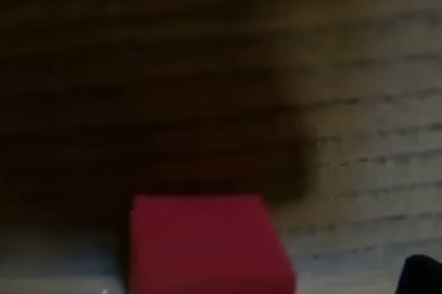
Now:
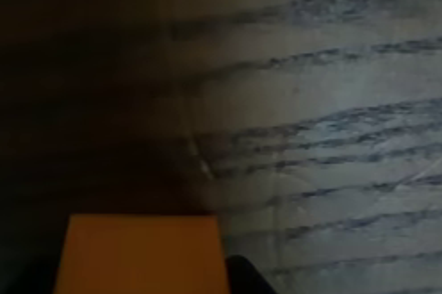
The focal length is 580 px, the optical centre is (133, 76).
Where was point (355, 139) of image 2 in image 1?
out of view
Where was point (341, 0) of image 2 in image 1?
out of view
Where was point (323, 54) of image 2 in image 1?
out of view
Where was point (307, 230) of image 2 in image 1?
out of view
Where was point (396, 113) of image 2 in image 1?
out of view
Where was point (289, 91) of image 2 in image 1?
out of view
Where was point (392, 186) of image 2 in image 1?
out of view
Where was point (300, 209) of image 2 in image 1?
out of view
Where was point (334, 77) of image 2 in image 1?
out of view
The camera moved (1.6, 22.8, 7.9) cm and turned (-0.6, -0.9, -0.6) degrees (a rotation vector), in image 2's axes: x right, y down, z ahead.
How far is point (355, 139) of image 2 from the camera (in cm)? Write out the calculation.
Match in image 1: out of view, so can't triangulate
Depth by eye ≈ 9.9 cm
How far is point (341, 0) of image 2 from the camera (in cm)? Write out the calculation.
Match in image 1: out of view, so can't triangulate
Depth by eye ≈ 9.3 cm
